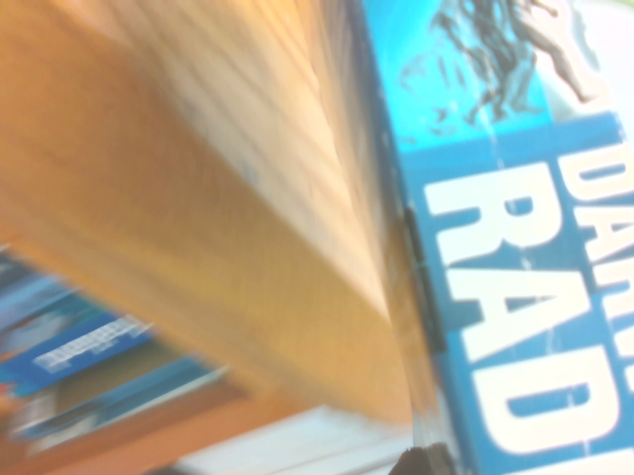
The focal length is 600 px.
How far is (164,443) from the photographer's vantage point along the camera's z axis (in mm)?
331
